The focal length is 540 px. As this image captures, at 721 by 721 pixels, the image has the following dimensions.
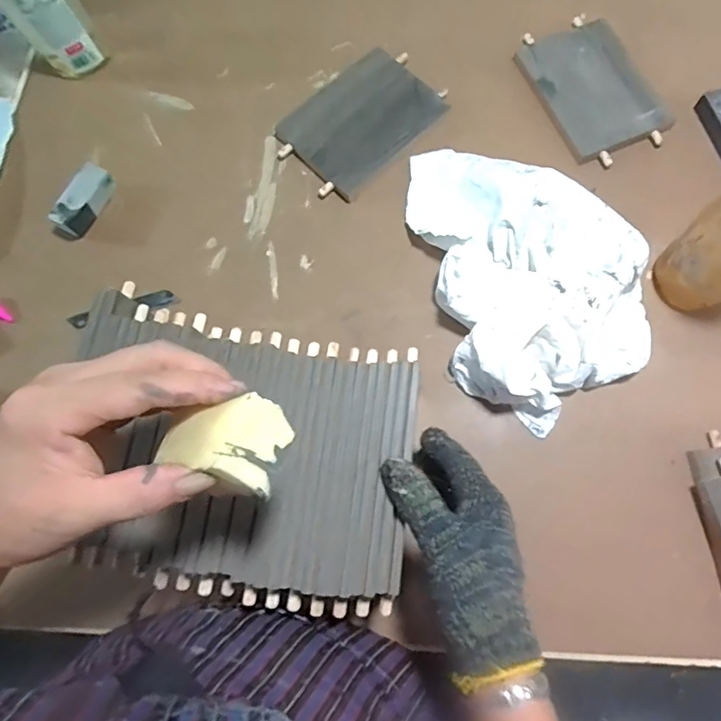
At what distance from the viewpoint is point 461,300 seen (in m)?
0.465

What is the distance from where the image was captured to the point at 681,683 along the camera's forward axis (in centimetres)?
113.5

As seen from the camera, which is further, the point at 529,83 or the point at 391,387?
the point at 529,83

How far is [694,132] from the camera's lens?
1.713ft

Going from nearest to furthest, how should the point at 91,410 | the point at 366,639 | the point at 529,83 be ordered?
the point at 91,410 < the point at 366,639 < the point at 529,83

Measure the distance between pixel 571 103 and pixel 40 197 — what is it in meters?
0.561

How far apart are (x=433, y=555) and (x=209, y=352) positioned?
21.0 cm

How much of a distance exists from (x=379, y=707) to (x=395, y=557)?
9.3cm

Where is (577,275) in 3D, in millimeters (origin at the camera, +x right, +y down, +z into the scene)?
(193, -75, 449)

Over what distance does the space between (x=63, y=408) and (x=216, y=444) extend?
6.4 centimetres

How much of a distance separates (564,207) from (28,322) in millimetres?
541

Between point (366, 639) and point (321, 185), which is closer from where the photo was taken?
point (366, 639)

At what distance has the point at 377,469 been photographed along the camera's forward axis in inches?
14.43

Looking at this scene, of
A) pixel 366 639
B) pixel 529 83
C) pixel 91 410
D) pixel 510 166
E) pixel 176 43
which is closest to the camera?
pixel 91 410

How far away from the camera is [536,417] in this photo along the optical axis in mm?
470

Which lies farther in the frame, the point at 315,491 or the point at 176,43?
the point at 176,43

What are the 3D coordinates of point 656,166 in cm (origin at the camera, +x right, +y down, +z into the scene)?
(31.6, -20.8, 52.5)

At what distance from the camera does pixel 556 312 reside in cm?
44.8

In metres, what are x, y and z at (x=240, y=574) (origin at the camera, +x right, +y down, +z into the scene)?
(-0.073, 0.135, 0.363)

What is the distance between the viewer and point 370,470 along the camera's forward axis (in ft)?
1.197

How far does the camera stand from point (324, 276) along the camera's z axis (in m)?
0.534

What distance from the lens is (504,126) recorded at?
0.546m

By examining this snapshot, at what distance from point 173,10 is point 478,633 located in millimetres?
746
